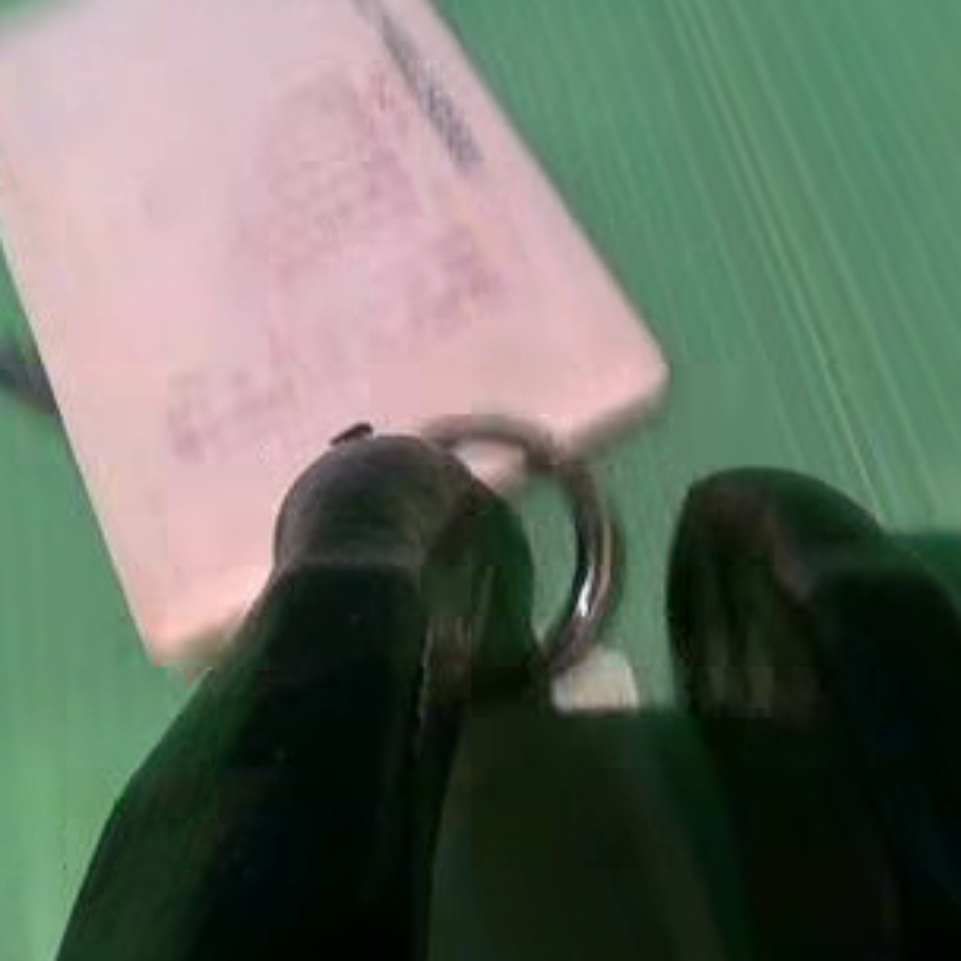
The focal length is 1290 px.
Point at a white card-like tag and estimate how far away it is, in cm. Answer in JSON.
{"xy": [286, 232], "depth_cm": 12.7}
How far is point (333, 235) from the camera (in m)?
0.125
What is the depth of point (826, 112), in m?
0.131
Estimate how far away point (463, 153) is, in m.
0.124
